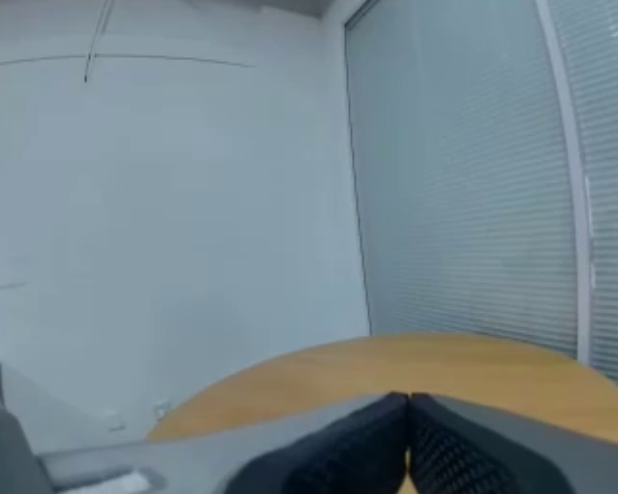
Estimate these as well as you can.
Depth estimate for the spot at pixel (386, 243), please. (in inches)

52.7 inches

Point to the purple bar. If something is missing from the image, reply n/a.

n/a

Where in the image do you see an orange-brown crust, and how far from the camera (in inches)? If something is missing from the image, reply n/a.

n/a

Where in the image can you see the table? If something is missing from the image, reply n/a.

(428, 360)

